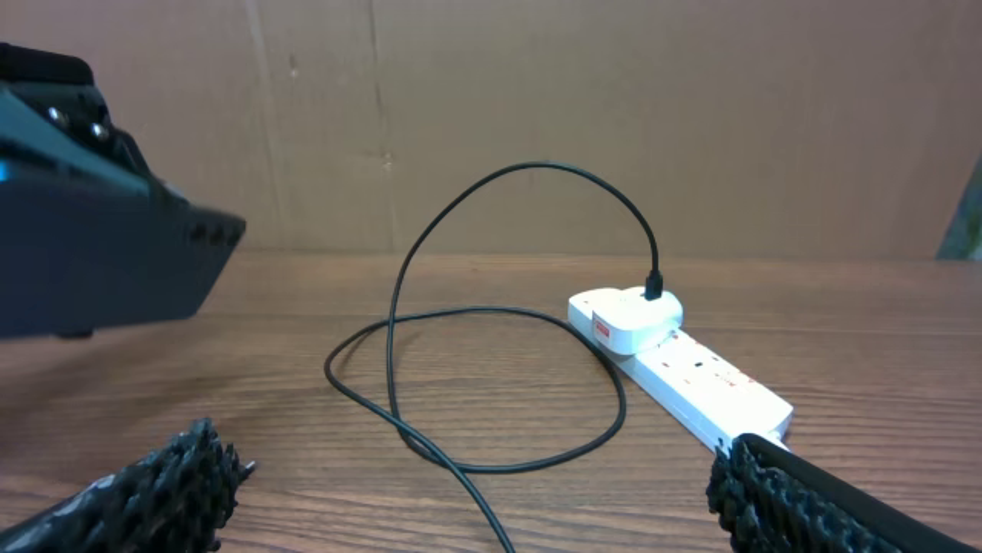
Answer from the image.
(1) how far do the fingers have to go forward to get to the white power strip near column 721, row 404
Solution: approximately 0.196m
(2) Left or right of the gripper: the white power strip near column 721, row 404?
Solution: right
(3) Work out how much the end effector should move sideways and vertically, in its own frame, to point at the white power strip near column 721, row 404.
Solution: right 0.157m and down 0.147m
